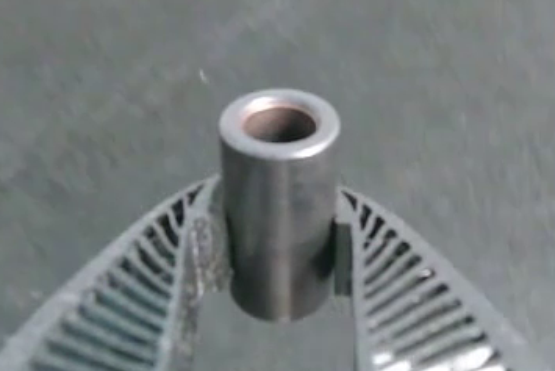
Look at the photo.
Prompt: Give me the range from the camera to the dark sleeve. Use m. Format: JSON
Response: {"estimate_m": 0.115}

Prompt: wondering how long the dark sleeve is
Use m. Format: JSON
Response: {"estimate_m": 0.042}

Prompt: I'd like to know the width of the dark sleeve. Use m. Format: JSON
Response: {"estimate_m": 0.019}

